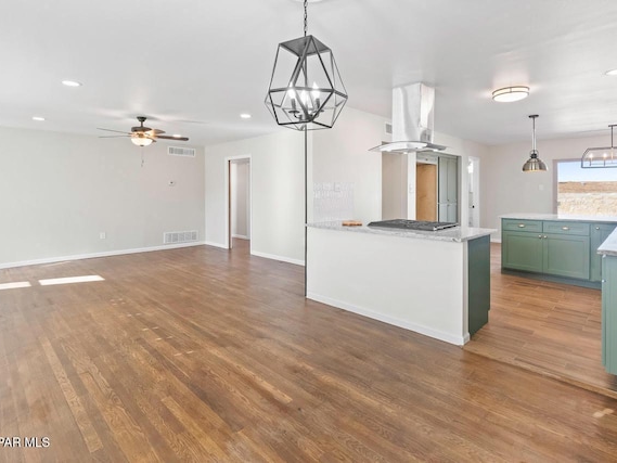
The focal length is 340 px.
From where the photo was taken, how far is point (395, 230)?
3.33 meters

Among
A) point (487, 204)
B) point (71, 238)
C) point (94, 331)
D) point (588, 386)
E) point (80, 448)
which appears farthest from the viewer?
point (487, 204)

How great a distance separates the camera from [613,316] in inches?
82.2

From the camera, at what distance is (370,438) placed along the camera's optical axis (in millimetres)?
1754

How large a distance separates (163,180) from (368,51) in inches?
252

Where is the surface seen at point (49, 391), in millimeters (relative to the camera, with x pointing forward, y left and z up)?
(2246, 1638, -1018)

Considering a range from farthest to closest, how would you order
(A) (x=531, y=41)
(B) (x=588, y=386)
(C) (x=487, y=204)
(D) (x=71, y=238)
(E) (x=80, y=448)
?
(C) (x=487, y=204)
(D) (x=71, y=238)
(A) (x=531, y=41)
(B) (x=588, y=386)
(E) (x=80, y=448)

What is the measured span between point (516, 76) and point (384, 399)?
342cm

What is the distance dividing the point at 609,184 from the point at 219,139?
841cm

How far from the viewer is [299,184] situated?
624 cm

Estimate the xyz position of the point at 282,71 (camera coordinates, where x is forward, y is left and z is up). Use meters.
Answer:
(3.38, 0.25, 1.57)

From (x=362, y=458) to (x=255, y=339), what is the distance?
156 centimetres

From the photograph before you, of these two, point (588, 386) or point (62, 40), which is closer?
point (588, 386)

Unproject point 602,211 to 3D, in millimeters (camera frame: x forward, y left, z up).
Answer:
(7187, -6371, 420)

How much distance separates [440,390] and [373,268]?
4.90 feet

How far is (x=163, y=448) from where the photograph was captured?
1718 mm

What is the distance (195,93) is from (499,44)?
10.7ft

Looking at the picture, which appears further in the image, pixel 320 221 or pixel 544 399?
pixel 320 221

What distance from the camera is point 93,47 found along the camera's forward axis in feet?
9.40

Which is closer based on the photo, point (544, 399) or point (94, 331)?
point (544, 399)

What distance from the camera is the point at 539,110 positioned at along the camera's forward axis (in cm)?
490

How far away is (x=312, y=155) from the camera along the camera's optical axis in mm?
4447

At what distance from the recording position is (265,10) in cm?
227
